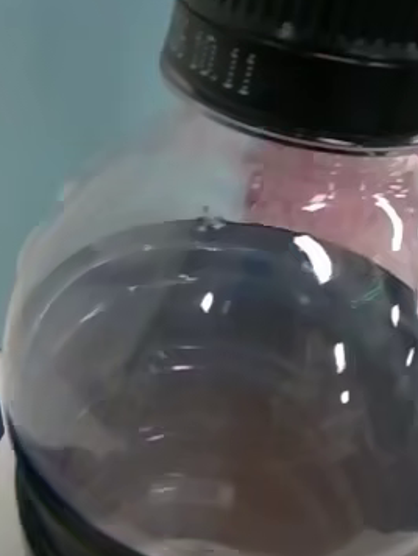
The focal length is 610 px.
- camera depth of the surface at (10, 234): 0.206 m
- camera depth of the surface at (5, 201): 0.198 m
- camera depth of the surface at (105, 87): 0.174 m
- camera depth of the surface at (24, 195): 0.195 m
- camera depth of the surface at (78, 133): 0.181 m
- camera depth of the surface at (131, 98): 0.178 m
